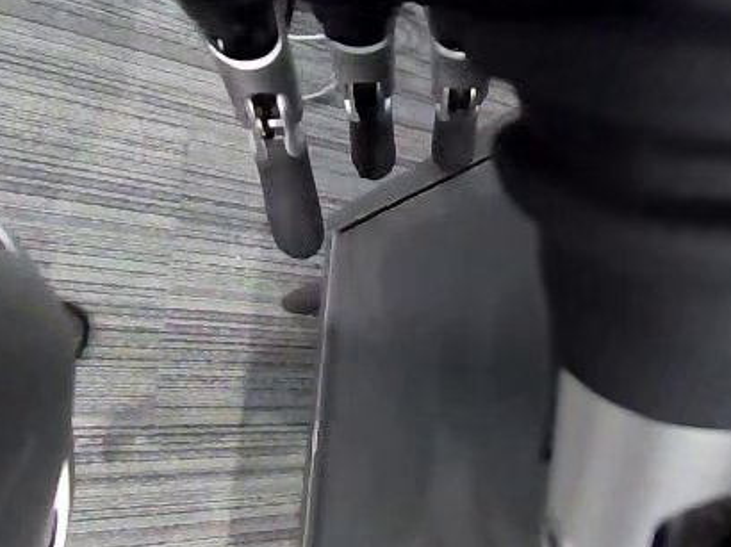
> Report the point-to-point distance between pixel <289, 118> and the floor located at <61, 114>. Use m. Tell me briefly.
distance from pixel <289, 118> to the floor located at <61, 114> is roughly 0.515m
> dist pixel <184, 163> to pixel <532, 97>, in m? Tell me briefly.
The straight-line distance between pixel <184, 163> and pixel <532, 97> is 0.583m.
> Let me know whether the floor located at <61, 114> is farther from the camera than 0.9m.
No.
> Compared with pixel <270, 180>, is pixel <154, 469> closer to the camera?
No.
